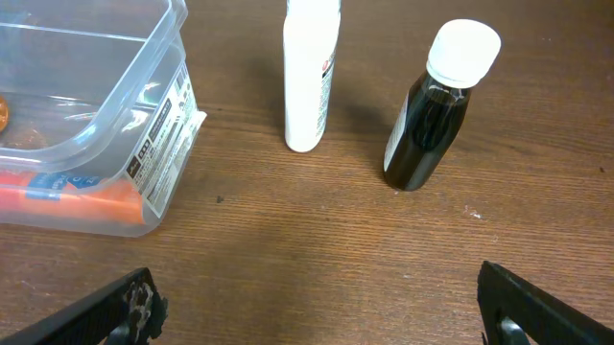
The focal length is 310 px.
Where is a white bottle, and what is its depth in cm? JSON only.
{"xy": [310, 71], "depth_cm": 18.3}
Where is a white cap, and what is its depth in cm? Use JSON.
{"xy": [463, 54], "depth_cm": 14.9}
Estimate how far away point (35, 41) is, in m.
0.226
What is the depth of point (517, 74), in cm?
31.5
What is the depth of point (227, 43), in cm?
32.9
